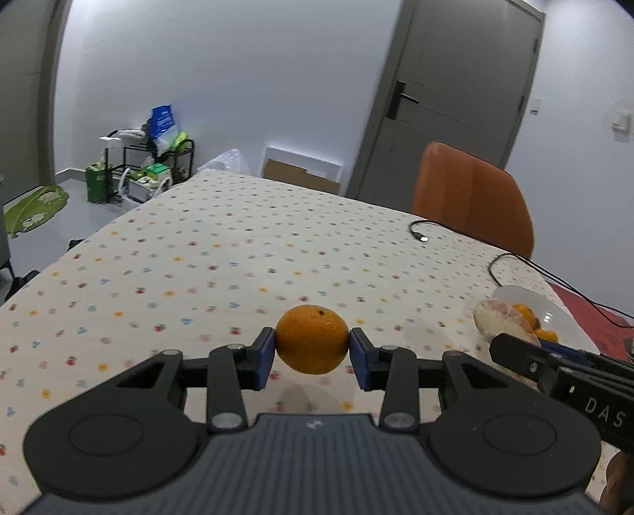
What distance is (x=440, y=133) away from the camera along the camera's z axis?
1.462 m

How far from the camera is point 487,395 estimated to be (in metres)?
0.062

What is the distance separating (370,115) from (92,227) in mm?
1819

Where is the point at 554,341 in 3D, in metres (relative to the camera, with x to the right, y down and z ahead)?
(0.279, 0.089, 0.249)

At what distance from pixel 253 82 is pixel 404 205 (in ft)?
3.833

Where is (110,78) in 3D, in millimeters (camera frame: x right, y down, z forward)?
(-1466, -1343, 1414)

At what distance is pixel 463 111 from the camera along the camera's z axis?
1373mm

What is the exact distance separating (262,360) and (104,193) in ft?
7.190

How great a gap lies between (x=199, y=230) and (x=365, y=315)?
0.666 ft

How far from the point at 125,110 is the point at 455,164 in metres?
2.088

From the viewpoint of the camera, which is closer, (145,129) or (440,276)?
(440,276)

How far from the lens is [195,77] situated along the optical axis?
1.432 m

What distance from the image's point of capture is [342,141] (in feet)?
5.161

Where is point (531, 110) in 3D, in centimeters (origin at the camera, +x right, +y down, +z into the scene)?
(127.3, -90.8, 119.6)

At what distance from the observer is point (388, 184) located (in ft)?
5.448

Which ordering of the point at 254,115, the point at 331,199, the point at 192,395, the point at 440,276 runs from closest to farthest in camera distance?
1. the point at 192,395
2. the point at 440,276
3. the point at 331,199
4. the point at 254,115

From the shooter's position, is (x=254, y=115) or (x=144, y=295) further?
(x=254, y=115)

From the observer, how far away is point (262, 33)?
4.197 feet

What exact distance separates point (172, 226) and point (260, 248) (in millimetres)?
106

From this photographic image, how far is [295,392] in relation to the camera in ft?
0.588

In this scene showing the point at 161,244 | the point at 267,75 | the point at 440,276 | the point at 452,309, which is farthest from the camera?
the point at 267,75

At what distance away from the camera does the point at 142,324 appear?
0.188m
